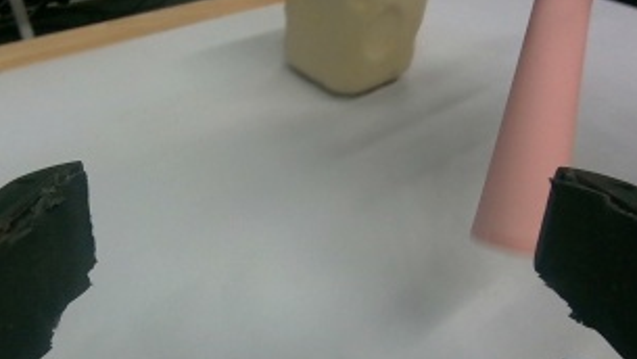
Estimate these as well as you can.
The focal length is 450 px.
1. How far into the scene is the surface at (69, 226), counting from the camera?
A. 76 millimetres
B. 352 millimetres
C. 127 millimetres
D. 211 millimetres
A. 76 millimetres
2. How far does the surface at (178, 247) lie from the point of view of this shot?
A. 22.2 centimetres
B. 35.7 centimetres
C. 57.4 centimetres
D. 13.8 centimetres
A. 22.2 centimetres
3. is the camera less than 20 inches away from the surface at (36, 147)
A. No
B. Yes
B. Yes
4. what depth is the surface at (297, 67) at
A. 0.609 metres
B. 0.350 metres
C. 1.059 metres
B. 0.350 metres
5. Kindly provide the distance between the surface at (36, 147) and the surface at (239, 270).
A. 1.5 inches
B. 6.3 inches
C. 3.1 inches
B. 6.3 inches
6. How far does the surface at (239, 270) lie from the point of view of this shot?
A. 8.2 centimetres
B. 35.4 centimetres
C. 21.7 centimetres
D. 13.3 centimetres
C. 21.7 centimetres
